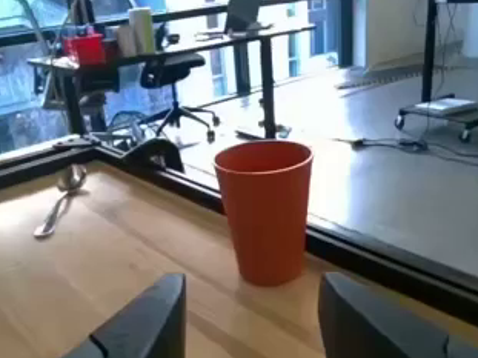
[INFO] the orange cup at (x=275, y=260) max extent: 119 mm
